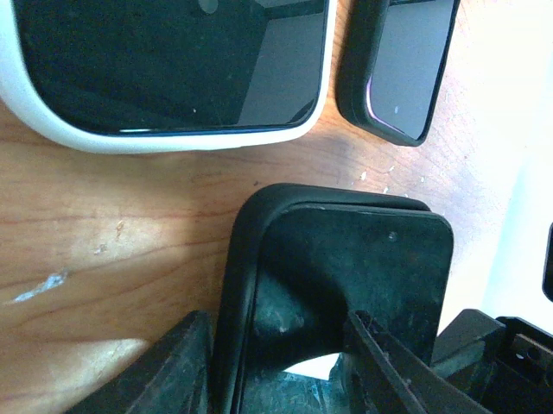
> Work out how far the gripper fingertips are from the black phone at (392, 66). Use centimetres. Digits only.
10.1
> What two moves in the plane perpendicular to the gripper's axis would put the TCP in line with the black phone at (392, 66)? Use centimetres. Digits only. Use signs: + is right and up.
(4.2, 6.7)
